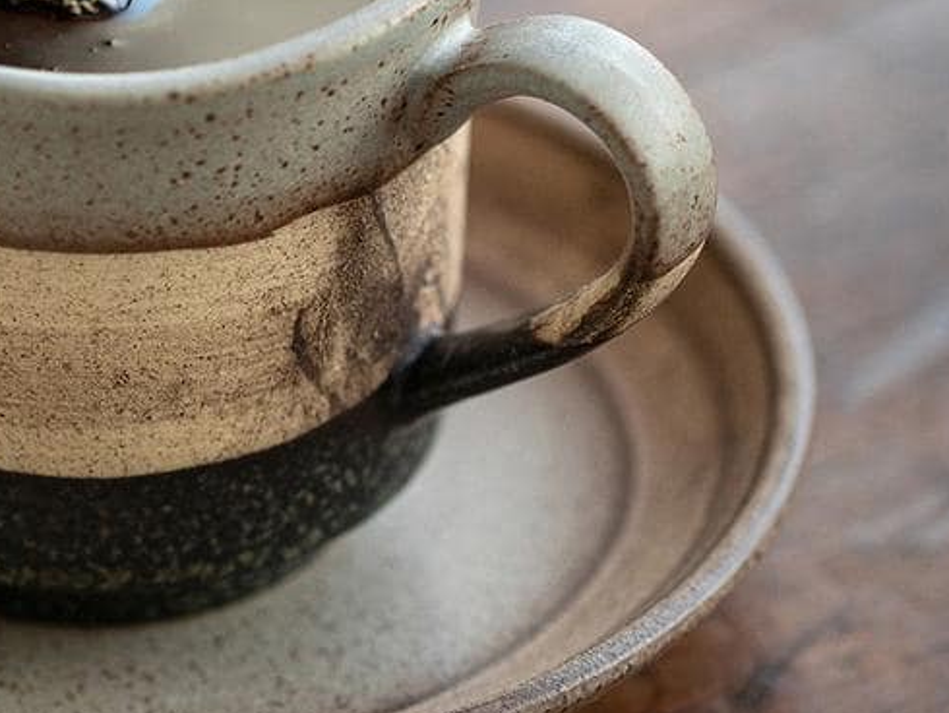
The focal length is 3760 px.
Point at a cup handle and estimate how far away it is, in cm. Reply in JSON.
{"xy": [632, 146], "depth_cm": 36.6}
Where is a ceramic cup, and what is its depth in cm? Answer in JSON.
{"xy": [163, 206], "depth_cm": 36.6}
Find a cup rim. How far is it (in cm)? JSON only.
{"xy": [121, 86], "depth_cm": 35.7}
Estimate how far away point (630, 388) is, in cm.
43.4
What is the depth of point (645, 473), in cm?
42.2
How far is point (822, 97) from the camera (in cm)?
49.9
